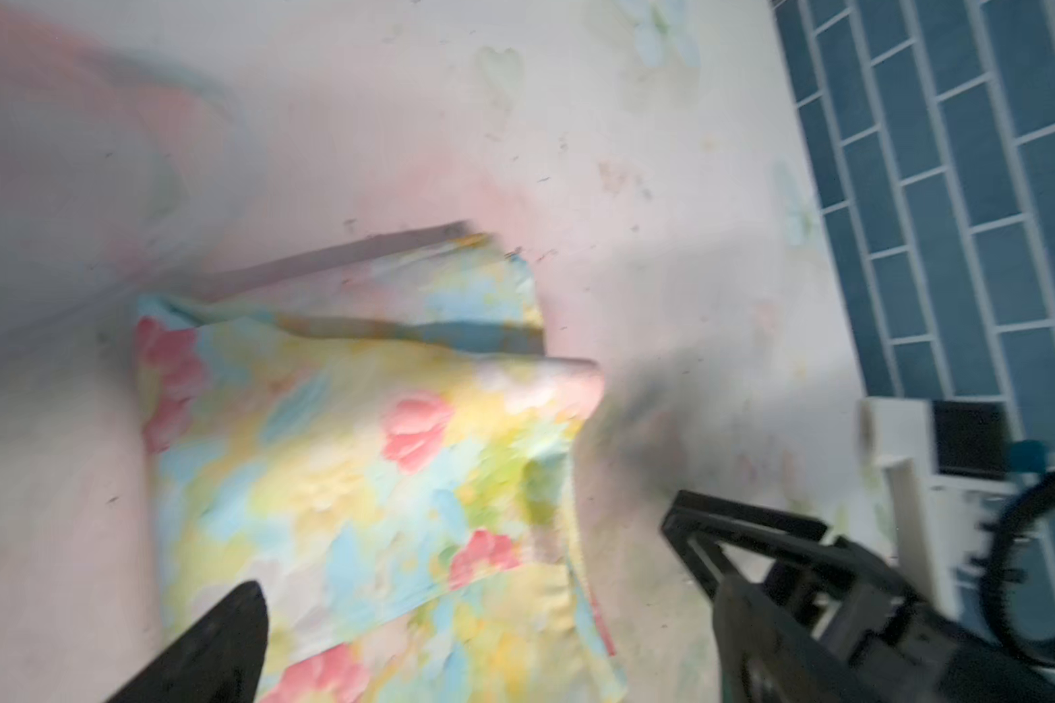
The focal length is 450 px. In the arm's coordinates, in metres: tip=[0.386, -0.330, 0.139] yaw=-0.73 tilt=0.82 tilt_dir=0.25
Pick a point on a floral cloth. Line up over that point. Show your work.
Floral cloth: pixel (361, 454)
Where the gripper would land: (356, 519)
Offset right in the picture ≈ -0.002 m
Offset up in the picture ≈ 0.023 m
Picture right, in the arm's axes = (cos(yaw), sin(yaw)) = (cos(-0.73), sin(-0.73)) = (0.745, -0.667)
Picture up, in the arm's axes = (-sin(yaw), cos(yaw)) = (0.667, 0.745)
Move = offset right × picture right + offset up × picture up = -0.002 × (0.745, -0.667) + 0.023 × (0.667, 0.745) = (0.014, 0.018) m
Goal = tip + move = (0.386, -0.330) + (0.014, 0.018) = (0.400, -0.312) m
Length of the move = √(0.014² + 0.018²) = 0.023 m
Lined up already (within 0.02 m)? 0.023 ≥ 0.02, so no
